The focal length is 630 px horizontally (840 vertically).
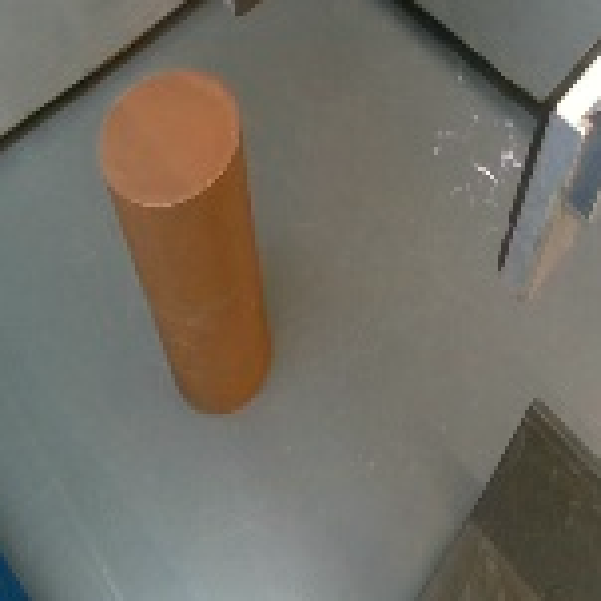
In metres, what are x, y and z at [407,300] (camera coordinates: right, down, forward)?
(0.047, 0.000, 0.271)

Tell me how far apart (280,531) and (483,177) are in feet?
0.52

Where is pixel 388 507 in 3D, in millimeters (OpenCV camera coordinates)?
(33, 57, 236)

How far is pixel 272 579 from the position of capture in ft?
0.75

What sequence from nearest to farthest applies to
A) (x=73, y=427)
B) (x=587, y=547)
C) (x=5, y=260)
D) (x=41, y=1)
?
(x=587, y=547)
(x=73, y=427)
(x=5, y=260)
(x=41, y=1)

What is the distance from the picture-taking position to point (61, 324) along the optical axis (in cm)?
27.5

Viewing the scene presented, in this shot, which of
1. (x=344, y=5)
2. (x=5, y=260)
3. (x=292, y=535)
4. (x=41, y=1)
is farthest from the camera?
(x=344, y=5)

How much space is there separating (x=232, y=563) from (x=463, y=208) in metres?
0.16

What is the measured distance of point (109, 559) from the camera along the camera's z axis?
234mm

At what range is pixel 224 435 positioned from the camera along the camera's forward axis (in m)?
0.25

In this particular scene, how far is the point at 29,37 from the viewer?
313 mm

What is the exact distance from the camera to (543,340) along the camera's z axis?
260mm

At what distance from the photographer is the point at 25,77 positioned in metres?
0.32

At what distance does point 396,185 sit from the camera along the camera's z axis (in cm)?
29.7

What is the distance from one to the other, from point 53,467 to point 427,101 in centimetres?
21.7

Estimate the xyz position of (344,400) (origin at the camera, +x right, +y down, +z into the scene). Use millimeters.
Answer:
(18, 30, 254)

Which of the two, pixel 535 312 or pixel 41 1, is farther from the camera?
pixel 41 1

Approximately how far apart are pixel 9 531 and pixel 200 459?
7.1 centimetres

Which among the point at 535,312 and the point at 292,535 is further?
the point at 535,312

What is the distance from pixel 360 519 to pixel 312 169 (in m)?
0.13

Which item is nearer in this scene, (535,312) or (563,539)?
(563,539)

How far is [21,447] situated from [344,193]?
0.16 metres

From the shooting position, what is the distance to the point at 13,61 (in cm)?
31.1
